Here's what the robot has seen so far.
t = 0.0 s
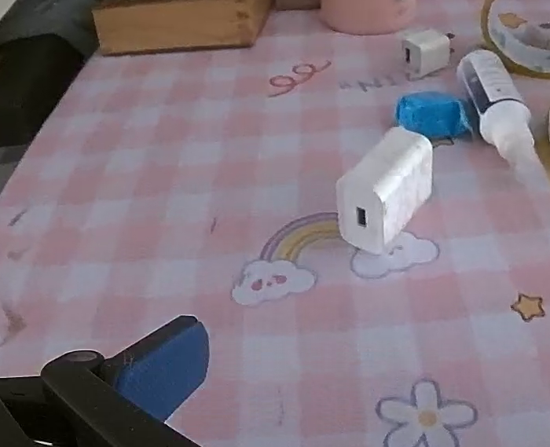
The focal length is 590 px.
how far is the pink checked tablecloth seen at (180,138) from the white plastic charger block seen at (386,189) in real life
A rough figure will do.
approx 181 millimeters
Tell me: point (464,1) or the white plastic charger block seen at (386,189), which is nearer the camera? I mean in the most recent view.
The white plastic charger block seen at (386,189) is in front.
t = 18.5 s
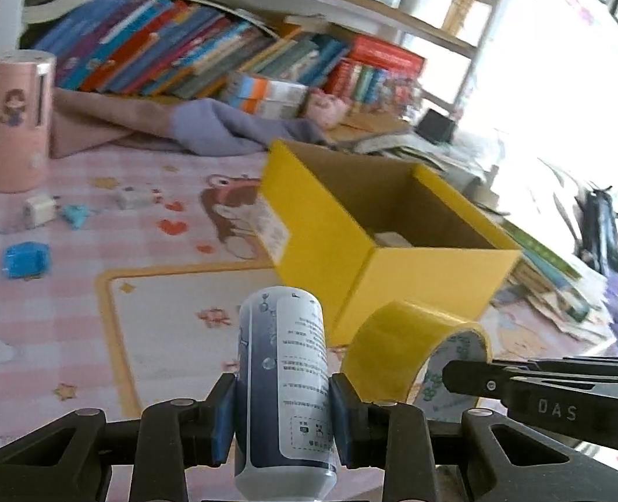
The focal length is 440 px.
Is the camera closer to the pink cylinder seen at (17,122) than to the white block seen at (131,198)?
yes
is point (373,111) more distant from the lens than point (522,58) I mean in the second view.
no
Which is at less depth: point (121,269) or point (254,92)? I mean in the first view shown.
Closer: point (121,269)
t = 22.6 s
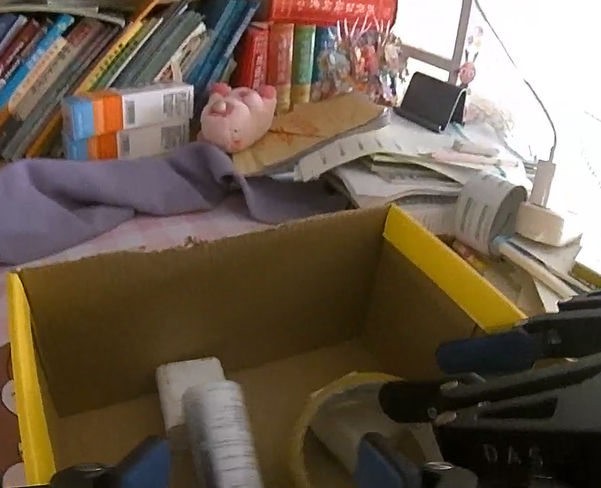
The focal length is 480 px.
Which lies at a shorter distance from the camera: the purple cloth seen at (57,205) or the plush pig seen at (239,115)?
Should be the purple cloth.
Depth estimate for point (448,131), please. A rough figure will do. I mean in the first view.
It's about 357 millimeters away.
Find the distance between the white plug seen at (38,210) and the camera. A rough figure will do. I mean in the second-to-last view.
It's about 400 millimeters away.
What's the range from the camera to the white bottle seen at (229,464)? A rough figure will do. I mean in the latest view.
Its depth is about 221 millimeters.
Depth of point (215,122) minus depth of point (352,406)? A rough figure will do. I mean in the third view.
It's 260 millimeters farther away.
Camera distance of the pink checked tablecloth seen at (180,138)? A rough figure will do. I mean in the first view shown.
403 millimeters or so.
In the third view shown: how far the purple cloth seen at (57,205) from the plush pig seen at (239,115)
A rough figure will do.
It comes to 221 millimeters.
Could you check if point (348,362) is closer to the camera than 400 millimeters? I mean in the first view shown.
yes
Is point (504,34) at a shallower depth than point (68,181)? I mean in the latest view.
no
